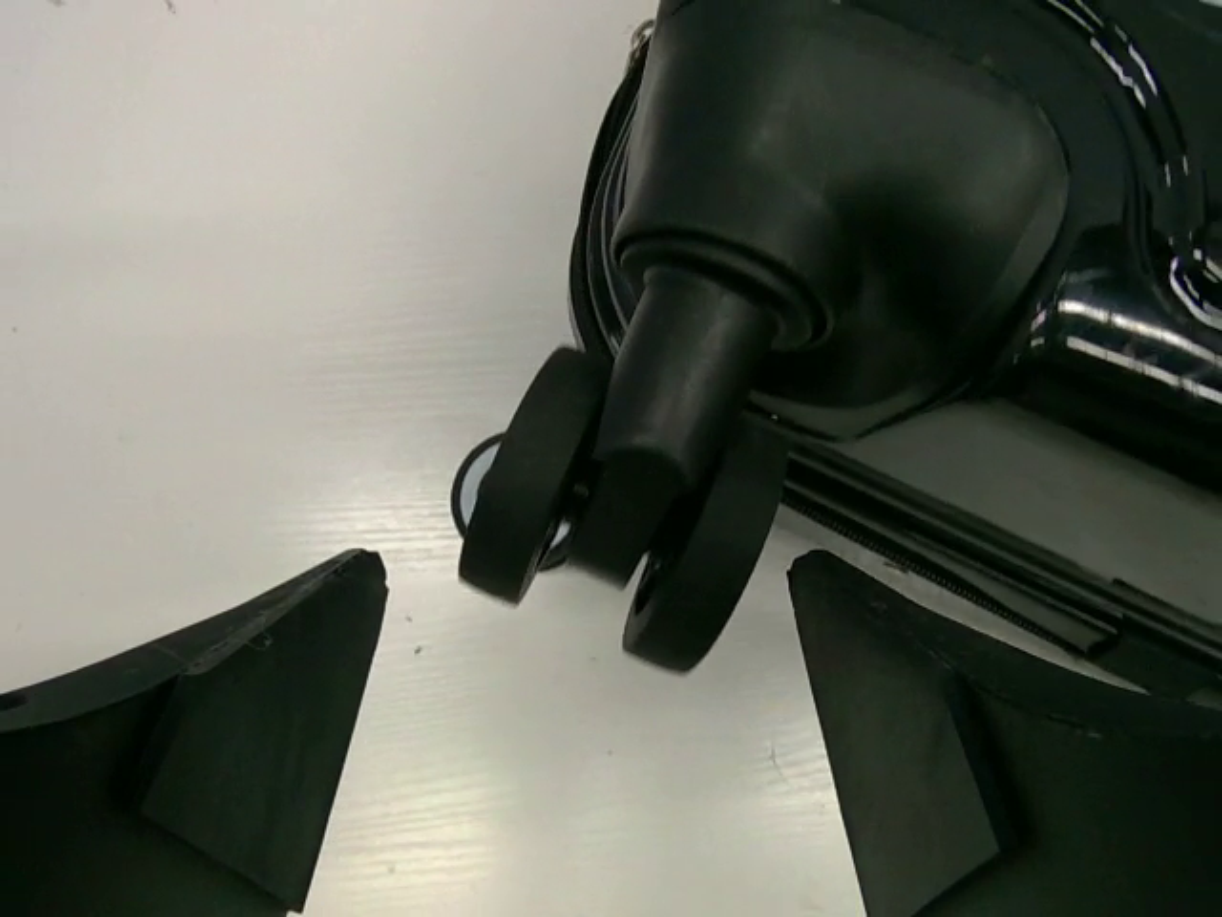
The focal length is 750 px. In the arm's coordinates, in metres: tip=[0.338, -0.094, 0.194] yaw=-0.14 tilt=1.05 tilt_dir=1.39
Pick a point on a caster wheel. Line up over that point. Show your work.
Caster wheel: pixel (516, 478)
Spot straight below the gripper: (587, 550)
Offset right in the image ≈ -0.013 m
Offset up in the image ≈ 0.013 m
Image right, in the arm's axes = (cos(yaw), sin(yaw)) = (cos(-0.14), sin(-0.14)) = (0.990, -0.140)
Image up, in the arm's axes = (-sin(yaw), cos(yaw)) = (0.140, 0.990)
Move = offset right × image right + offset up × image up = -0.013 × (0.990, -0.140) + 0.013 × (0.140, 0.990) = (-0.011, 0.015) m
New position = tip + move = (0.338, -0.094) + (-0.011, 0.015) = (0.327, -0.079) m
Distance to move = √((-0.011)² + 0.015²) = 0.019 m
Lined up before the move (within 0.02 m)? 0.019 < 0.02, so yes
